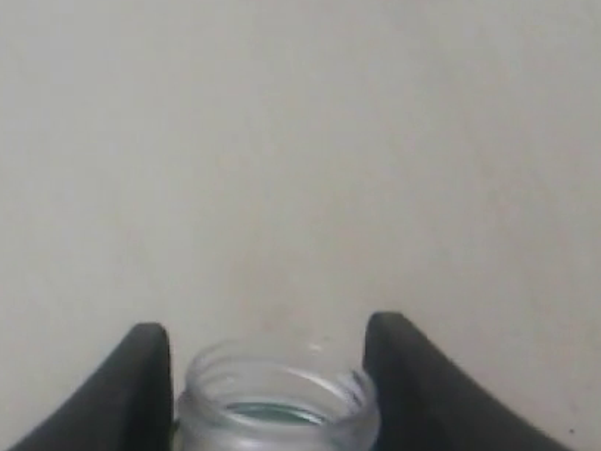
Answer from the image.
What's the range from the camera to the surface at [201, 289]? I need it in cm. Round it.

About 15 cm.

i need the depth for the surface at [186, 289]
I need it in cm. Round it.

Around 15 cm.

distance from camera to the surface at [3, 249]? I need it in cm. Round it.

Around 15 cm.

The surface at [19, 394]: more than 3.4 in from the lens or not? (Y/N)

Y

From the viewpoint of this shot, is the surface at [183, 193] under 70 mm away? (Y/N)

N

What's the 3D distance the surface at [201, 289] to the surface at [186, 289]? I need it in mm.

I'd say 3 mm.

